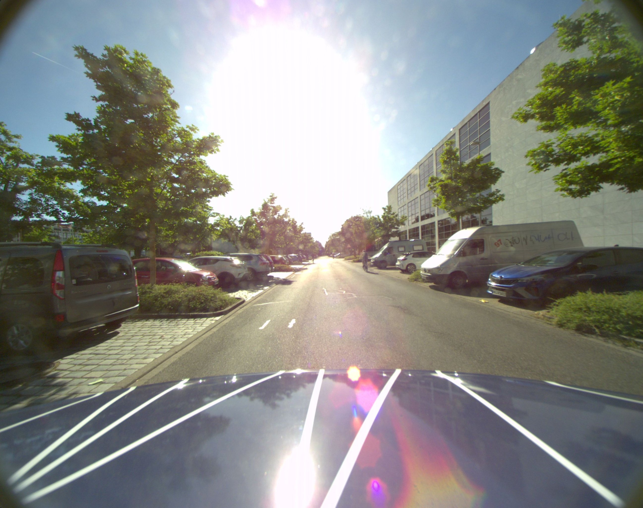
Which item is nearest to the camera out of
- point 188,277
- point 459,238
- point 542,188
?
point 188,277

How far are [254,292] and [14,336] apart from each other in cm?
686

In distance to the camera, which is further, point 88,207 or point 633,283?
point 88,207

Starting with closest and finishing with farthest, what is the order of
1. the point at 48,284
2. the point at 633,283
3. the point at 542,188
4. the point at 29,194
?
the point at 48,284 → the point at 633,283 → the point at 29,194 → the point at 542,188

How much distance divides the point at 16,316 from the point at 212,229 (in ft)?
75.8

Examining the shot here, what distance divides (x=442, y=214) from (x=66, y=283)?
32764 mm

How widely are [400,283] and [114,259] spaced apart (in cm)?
1027

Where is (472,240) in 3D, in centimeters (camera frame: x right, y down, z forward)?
(574, -60, 863)

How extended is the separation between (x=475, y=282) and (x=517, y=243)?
2.10 meters

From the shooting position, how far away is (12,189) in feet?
33.7

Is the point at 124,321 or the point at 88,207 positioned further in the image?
the point at 88,207

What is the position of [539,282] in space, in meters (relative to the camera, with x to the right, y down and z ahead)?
(5.35, 0.64, 5.58)

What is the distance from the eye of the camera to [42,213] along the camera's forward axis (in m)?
9.40

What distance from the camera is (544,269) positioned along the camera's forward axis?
586 centimetres

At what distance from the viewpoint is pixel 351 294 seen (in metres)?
8.52

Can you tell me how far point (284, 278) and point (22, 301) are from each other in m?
12.4

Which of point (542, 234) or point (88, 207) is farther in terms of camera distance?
point (88, 207)

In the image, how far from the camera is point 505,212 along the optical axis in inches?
757

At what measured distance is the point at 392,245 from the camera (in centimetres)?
2059

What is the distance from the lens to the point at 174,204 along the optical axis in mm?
7031

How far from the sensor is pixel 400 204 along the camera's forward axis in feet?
147

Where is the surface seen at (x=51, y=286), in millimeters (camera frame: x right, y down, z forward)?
(-4320, 484, 3598)

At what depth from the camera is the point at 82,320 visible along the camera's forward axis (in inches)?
153
